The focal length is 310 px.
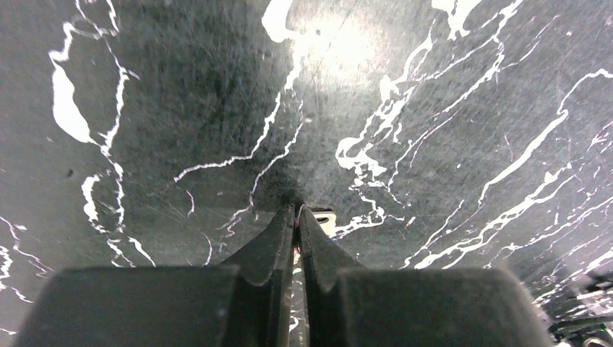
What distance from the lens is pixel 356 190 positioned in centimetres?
15.2

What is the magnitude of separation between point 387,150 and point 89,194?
0.12m

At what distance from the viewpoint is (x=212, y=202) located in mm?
138

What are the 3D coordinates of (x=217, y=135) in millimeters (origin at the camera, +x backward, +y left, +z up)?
(-114, 30, 15)

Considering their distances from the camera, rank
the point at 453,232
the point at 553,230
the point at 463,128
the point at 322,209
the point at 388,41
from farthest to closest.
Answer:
the point at 553,230, the point at 453,232, the point at 322,209, the point at 463,128, the point at 388,41

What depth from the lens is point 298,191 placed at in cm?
14.4

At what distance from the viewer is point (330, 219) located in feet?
0.54

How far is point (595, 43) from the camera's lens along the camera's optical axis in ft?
0.39

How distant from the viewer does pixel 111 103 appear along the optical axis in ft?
0.32

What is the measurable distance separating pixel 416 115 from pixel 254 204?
80 millimetres

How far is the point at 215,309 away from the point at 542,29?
0.14 metres

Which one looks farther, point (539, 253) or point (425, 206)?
point (539, 253)

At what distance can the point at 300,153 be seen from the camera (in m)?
0.13

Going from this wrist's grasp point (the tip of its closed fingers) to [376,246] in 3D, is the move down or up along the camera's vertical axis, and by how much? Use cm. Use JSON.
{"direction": "down", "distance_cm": 2.6}

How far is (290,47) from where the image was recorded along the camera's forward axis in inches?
3.80

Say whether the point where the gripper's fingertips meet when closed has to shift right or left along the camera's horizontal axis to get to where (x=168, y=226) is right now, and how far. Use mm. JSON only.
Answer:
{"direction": "left", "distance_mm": 58}

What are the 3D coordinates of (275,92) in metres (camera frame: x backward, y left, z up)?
(-0.106, 0.009, 0.029)

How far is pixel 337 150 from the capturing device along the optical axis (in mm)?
131

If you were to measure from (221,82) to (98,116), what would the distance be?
4.1 cm

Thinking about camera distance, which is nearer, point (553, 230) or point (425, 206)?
point (425, 206)

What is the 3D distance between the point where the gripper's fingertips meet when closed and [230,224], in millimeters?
32

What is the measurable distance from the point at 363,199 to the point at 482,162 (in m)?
0.06

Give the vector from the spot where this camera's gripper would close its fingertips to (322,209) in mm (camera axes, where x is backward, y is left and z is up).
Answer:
(-7, -13, 1)

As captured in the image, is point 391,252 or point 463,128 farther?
point 391,252

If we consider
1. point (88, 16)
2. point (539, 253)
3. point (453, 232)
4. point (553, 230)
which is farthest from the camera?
point (539, 253)

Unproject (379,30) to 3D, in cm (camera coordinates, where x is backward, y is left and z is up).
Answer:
(-9.8, -2.5, 4.6)

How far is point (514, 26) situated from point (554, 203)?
0.499 ft
